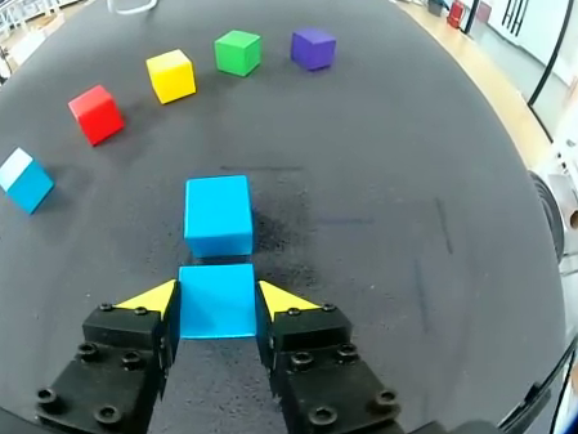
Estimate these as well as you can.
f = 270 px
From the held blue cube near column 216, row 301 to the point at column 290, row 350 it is 3.7 cm.
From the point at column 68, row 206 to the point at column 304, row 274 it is 15.3 cm.
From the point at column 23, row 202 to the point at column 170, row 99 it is 13.9 cm.
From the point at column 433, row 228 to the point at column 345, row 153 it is 8.1 cm.
